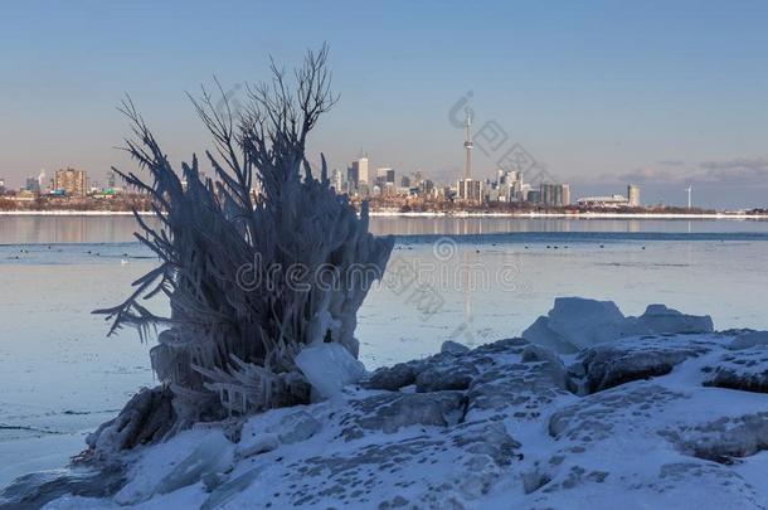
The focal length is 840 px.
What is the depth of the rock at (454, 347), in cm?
758.2
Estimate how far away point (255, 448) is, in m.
5.57
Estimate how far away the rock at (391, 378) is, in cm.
632.4
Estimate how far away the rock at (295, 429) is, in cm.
571.9
